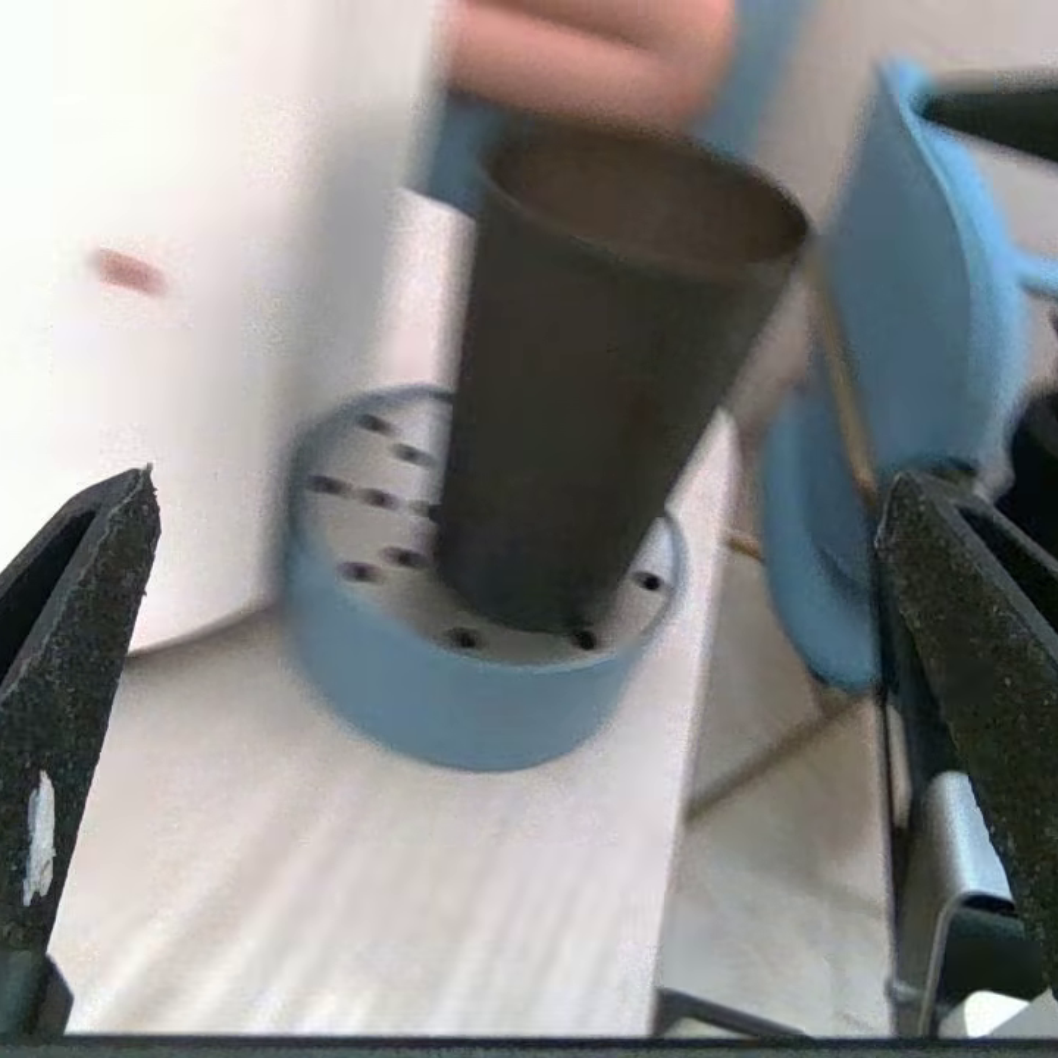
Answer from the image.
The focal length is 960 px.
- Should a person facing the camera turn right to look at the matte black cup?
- No.
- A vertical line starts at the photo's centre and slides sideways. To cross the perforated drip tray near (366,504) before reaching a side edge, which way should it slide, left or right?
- Left.
